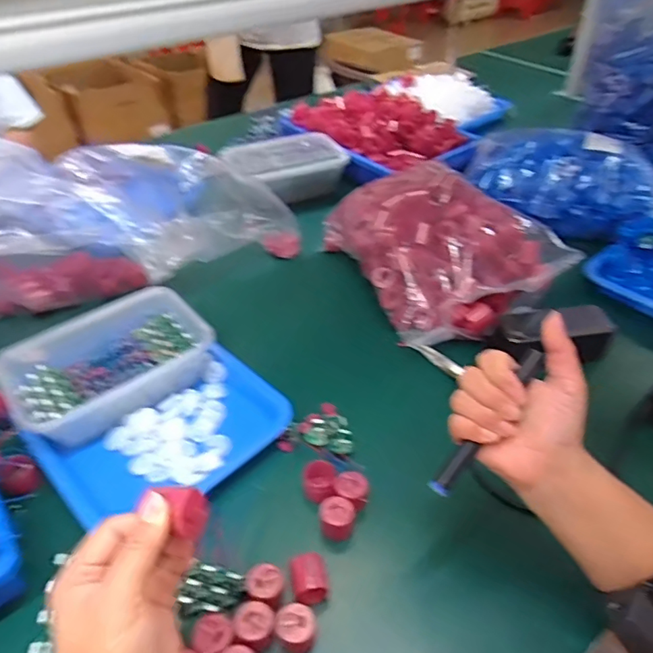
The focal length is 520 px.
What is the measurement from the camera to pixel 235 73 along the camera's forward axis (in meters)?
2.056

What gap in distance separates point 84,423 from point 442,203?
21.30 inches

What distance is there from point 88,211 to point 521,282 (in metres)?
0.632

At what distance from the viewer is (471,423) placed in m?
0.392

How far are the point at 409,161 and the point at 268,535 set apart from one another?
0.730 metres

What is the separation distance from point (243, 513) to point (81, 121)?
2.509 meters

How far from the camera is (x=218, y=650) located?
0.389 m

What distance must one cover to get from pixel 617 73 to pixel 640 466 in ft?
2.595

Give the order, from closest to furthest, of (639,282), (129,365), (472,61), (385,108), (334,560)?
(334,560)
(129,365)
(639,282)
(385,108)
(472,61)

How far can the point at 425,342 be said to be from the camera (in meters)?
0.660

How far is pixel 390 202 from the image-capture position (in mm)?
736

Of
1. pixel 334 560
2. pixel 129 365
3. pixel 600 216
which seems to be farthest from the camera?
pixel 600 216

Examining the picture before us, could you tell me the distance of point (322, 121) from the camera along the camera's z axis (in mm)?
1102

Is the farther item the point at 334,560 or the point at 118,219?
the point at 118,219

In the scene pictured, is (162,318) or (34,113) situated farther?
(34,113)

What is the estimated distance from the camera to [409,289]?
67.5 cm

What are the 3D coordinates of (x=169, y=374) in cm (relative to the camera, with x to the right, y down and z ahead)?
(-18.1, 5.6, 60.3)

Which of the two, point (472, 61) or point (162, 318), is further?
point (472, 61)

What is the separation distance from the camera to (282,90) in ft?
7.605

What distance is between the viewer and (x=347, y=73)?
184.3cm

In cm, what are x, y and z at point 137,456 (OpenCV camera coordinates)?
(-19.9, 13.7, 55.1)

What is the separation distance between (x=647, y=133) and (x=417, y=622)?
3.274 ft

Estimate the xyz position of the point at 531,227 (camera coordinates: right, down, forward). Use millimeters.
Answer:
(269, -130, 686)
